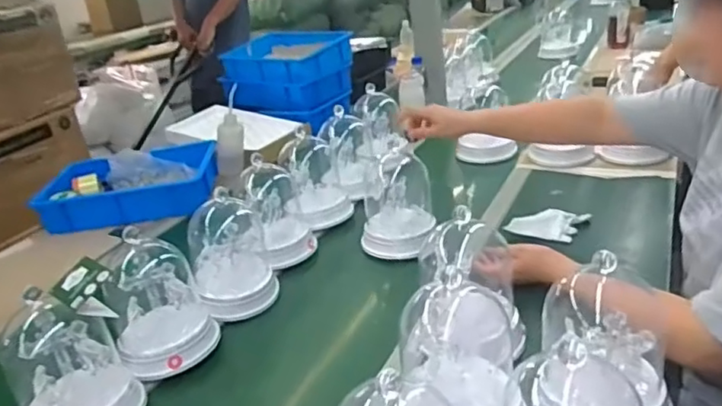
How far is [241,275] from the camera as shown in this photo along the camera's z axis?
1028 mm

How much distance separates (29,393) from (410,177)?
2.384ft

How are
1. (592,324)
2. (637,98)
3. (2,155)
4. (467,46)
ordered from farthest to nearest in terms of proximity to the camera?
(467,46)
(2,155)
(637,98)
(592,324)

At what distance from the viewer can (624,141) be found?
1.043 meters

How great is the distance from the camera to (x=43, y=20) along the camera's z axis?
6.297 ft

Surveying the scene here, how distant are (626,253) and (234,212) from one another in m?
0.825

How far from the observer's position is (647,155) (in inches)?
54.20

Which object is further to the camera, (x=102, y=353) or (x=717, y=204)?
(x=717, y=204)

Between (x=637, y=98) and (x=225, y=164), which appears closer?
(x=637, y=98)

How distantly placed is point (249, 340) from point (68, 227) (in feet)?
2.248

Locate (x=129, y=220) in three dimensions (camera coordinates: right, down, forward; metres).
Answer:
(-0.550, 0.041, 1.408)

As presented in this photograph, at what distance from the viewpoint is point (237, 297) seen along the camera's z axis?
3.317 ft

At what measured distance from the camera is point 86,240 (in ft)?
4.550

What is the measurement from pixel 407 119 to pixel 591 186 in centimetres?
45.0

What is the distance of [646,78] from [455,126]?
528 millimetres

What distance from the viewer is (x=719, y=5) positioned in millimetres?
704

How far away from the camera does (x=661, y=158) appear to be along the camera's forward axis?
1342mm

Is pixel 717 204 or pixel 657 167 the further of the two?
pixel 657 167

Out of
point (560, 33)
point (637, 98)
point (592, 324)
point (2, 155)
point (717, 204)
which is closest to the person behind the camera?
point (592, 324)

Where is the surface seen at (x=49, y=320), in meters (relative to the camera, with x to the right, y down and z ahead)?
(-0.402, 0.151, 0.767)

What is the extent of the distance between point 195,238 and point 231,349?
19.5 centimetres

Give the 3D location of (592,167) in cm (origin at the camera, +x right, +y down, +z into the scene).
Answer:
(54.3, -8.5, 141.1)

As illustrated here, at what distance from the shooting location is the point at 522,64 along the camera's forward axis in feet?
8.750
